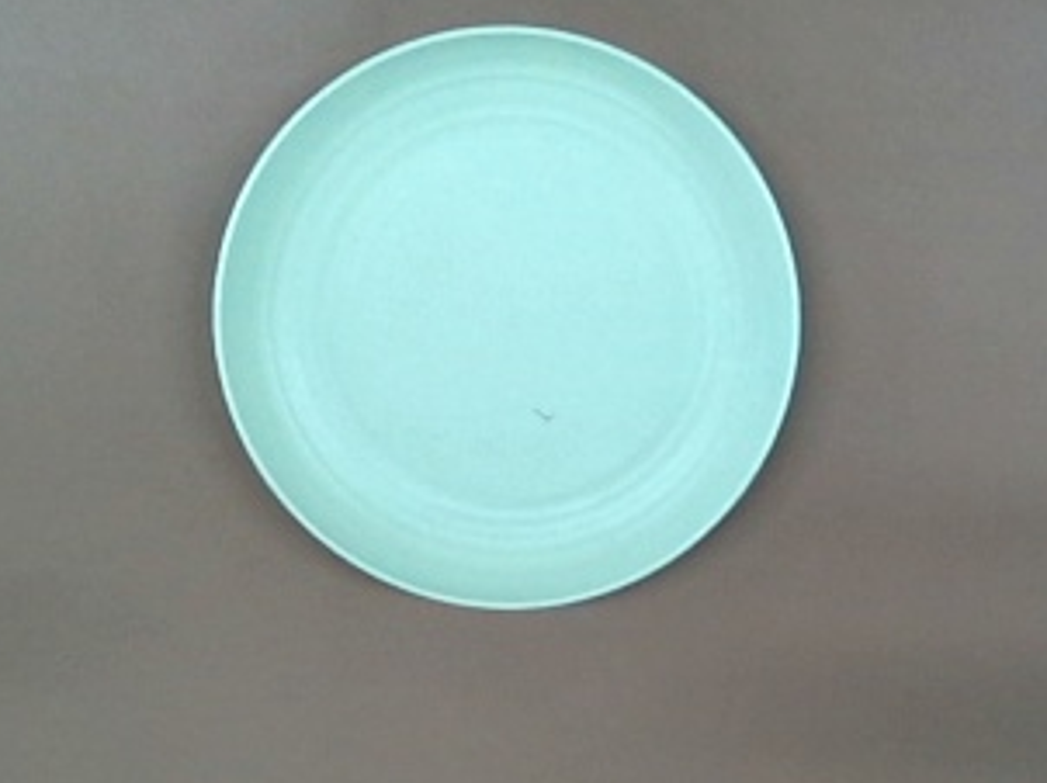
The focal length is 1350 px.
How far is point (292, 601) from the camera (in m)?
0.557
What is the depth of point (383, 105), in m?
0.514
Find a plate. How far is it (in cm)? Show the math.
Location: (507, 310)
Edges: (213, 318), (799, 318)
Size in the image = 799 - 213 = 586 px
Actual size ~ 22.6 cm
Distance from the camera = focal length * actual size / size in the image = 1350 * 22.6 / 586 = 52.1 cm
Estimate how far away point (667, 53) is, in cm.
52.5
